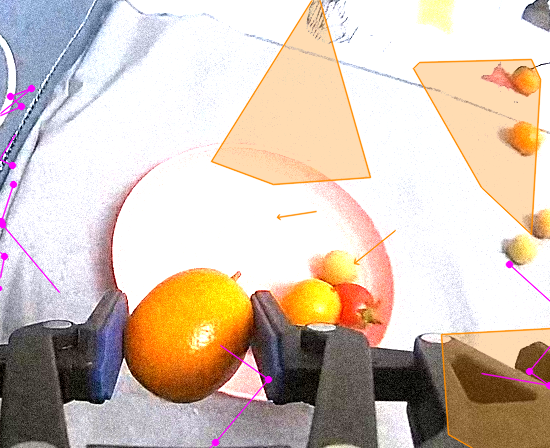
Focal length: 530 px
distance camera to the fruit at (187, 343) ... 4.8 inches
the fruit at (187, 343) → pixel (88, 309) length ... 8.2 inches
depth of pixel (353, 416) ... 3.0 inches
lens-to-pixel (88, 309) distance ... 12.1 inches
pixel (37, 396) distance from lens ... 2.9 inches
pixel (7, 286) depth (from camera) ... 11.5 inches
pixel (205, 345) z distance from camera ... 4.9 inches
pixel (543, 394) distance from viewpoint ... 3.1 inches
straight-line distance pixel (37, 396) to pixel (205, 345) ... 2.1 inches
